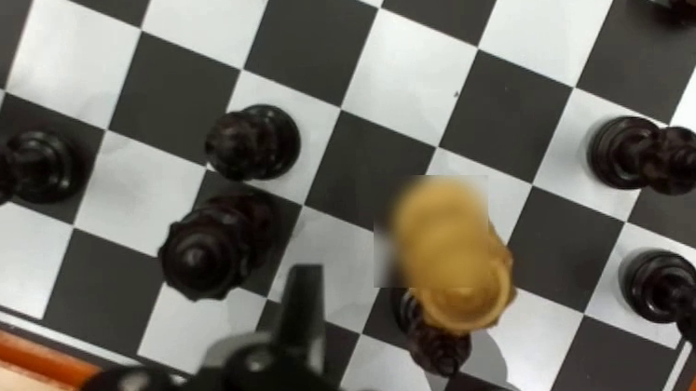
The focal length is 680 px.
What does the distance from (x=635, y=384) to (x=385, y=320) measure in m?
0.106

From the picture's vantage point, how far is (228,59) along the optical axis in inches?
10.31

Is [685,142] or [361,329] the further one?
[361,329]

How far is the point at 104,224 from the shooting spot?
0.273 metres

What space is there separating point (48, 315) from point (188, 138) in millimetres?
92

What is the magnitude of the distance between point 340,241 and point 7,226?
5.11 inches

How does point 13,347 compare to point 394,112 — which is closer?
point 394,112

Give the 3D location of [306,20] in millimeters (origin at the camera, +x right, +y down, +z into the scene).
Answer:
(-15, -65, 259)

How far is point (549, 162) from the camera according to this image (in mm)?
260

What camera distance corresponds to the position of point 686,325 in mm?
256

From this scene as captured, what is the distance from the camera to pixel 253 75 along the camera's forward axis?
26.2cm

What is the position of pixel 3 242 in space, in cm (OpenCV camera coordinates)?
(-13.5, 1.9, 27.6)

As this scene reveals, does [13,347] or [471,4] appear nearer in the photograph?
[471,4]

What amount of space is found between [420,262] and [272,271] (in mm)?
110

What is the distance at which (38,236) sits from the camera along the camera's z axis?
27.5 centimetres

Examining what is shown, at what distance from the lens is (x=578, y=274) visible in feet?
0.871

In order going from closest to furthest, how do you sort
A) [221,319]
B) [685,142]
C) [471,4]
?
[685,142], [471,4], [221,319]

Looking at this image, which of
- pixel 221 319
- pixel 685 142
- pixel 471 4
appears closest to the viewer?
pixel 685 142

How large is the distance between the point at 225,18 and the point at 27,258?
0.122 meters

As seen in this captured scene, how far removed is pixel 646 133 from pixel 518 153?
0.046 m

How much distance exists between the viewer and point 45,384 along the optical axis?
0.980 feet

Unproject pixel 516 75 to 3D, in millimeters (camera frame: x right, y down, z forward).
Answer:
(64, -45, 257)

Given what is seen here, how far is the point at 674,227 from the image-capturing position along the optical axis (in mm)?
261
